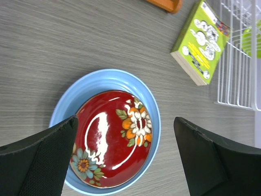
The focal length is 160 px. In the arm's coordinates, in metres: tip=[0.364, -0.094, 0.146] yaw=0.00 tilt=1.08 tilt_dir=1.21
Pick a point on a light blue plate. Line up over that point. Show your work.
Light blue plate: at (102, 79)
Where the gripper would land: (86, 116)
Offset right in the picture ≈ 0.022 m
Offset up in the picture ≈ 0.058 m
Picture right, in the arm's axes = (cos(yaw), sin(yaw)) = (cos(0.00), sin(0.00)) = (1.000, 0.000)
Picture up, in the arm's axes = (-sin(yaw), cos(yaw)) = (0.000, 1.000)
Move = offset right · picture right + offset up · picture up = 0.022 · (1.000, 0.000) + 0.058 · (0.000, 1.000) = (0.022, 0.058) m
Target = tip + move = (0.364, -0.094) + (0.022, 0.058) = (0.386, -0.036) m
Distance to move = √(0.022² + 0.058²) = 0.062 m
Lined up to begin with (within 0.02 m)? 0.062 ≥ 0.02, so no
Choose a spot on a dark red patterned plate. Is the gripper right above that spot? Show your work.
Dark red patterned plate: at (110, 138)
Where the gripper would land: (86, 116)
Offset right in the picture ≈ 0.043 m
Offset up in the picture ≈ -0.037 m
Picture right, in the arm's axes = (cos(yaw), sin(yaw)) = (cos(0.00), sin(0.00)) = (1.000, 0.000)
Picture up, in the arm's axes = (-sin(yaw), cos(yaw)) = (0.000, 1.000)
Move = offset right · picture right + offset up · picture up = 0.043 · (1.000, 0.000) + (-0.037) · (0.000, 1.000) = (0.043, -0.037) m
Target = tip + move = (0.364, -0.094) + (0.043, -0.037) = (0.407, -0.131) m
Distance to move = √(0.043² + (-0.037)²) = 0.057 m
Lined up (within 0.02 m)? 0.057 ≥ 0.02, so no
